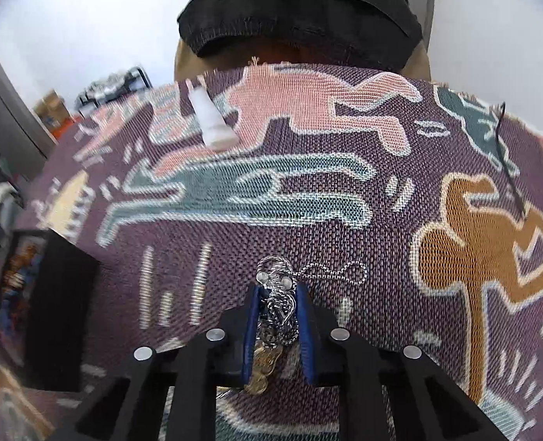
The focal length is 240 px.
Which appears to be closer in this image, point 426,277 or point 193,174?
point 426,277

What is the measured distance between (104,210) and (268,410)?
0.219m

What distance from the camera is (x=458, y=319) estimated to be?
10.5 centimetres

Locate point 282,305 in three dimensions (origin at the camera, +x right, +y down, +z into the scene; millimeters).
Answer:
(6, 47, 126)

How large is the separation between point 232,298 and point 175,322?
41mm

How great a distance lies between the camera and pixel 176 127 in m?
0.239

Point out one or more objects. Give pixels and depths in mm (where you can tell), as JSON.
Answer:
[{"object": "gold butterfly pendant", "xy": [261, 365], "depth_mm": 112}, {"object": "patterned cloth", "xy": [314, 155], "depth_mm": 186}, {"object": "box", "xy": [57, 319]}, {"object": "bunched silver chain", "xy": [275, 272]}]

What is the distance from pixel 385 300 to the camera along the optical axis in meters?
0.122

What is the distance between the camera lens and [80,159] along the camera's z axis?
0.849 feet

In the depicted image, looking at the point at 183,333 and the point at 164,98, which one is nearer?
the point at 183,333

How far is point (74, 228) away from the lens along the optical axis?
190 mm

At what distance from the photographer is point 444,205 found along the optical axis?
145mm

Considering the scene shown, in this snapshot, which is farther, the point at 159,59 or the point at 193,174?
the point at 159,59

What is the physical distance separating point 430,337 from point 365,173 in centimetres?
12.4

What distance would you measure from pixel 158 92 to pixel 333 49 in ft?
0.984

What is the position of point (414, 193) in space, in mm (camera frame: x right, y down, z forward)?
(105, -21, 153)

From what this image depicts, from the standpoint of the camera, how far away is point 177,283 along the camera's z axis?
0.476 feet

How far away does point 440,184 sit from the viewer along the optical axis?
155mm
